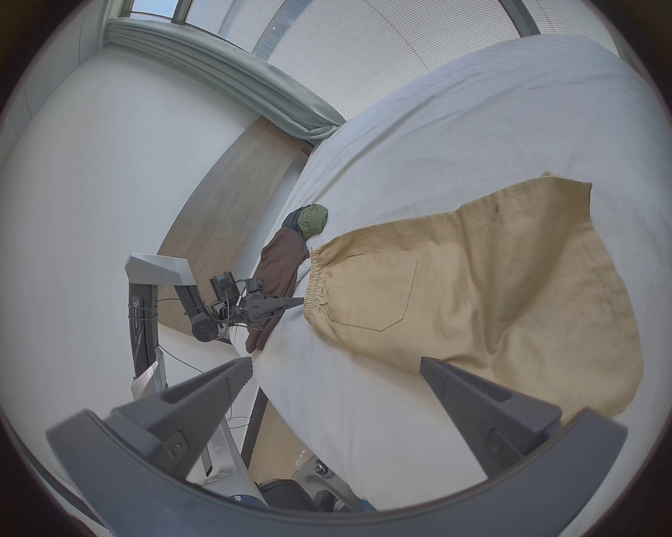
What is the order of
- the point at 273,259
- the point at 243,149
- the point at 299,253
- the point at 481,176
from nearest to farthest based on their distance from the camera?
the point at 481,176
the point at 299,253
the point at 273,259
the point at 243,149

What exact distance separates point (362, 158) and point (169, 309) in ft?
3.467

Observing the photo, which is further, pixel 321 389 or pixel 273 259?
pixel 273 259

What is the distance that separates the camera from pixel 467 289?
0.607 ft

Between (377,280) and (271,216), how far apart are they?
0.956 meters

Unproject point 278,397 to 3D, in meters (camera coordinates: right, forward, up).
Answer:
(-0.130, 0.353, -0.294)

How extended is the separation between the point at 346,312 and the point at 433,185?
0.270 meters

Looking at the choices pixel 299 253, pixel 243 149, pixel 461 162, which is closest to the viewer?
pixel 461 162

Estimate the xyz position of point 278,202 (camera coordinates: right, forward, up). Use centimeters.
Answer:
(-35.6, 107.1, 42.0)

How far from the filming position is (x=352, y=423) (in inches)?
8.30

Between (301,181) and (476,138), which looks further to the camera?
(301,181)

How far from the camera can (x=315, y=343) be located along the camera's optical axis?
34.3 centimetres

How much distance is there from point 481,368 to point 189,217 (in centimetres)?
115.4

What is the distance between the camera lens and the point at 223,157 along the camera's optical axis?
867 mm

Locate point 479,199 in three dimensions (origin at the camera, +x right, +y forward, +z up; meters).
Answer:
(0.177, 0.177, 0.085)

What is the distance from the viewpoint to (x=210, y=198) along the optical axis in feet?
2.703

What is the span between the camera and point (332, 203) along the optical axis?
55.4 centimetres

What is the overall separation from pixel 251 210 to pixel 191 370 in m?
0.937

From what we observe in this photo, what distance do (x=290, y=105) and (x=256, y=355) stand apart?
140.7 cm

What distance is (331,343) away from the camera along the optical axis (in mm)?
313

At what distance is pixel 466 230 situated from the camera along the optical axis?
195 millimetres

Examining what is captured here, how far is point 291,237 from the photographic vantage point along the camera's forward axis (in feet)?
1.899

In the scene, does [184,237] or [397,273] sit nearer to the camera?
[397,273]
